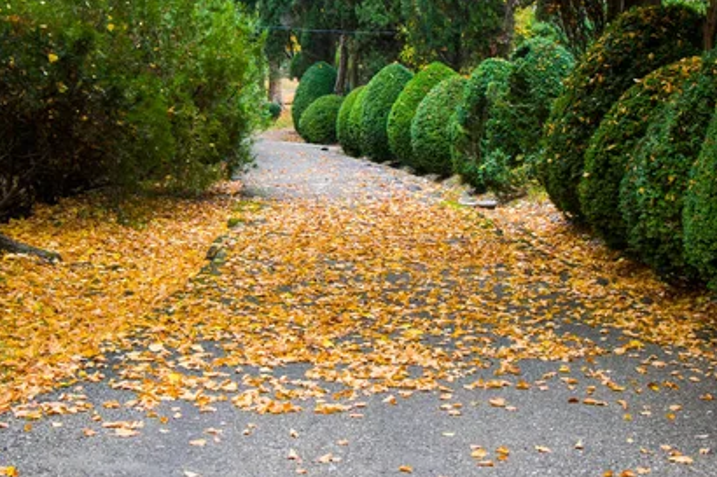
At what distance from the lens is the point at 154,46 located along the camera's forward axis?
11.7 meters

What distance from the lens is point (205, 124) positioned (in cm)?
1272

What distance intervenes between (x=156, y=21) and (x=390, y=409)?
8.36 meters

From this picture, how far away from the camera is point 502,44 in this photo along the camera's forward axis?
21527 mm

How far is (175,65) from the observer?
1184cm

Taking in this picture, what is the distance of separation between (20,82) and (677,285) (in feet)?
22.3

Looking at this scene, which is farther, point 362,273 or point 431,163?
point 431,163

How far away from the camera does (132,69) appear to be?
11.1m

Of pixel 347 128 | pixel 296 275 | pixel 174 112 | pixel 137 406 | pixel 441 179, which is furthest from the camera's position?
pixel 347 128

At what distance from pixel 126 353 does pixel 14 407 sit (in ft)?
3.69

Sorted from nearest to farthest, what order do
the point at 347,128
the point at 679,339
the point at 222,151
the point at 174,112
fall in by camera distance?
the point at 679,339, the point at 174,112, the point at 222,151, the point at 347,128

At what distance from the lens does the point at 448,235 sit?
34.1ft

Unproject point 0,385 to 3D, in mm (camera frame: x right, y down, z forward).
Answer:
(-1922, 791, 4663)

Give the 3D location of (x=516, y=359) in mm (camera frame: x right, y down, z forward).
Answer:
(974, 744, 5533)

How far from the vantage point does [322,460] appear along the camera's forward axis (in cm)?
389

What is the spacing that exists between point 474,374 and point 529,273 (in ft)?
10.00

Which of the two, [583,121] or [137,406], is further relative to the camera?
[583,121]

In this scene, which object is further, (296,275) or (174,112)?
(174,112)

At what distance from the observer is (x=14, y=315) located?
20.0 ft

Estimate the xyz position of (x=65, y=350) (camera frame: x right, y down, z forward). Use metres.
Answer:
(-1.82, 0.70, 5.41)

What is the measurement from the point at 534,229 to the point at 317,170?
9030mm

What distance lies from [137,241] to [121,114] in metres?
1.61

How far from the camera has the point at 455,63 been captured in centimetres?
2262
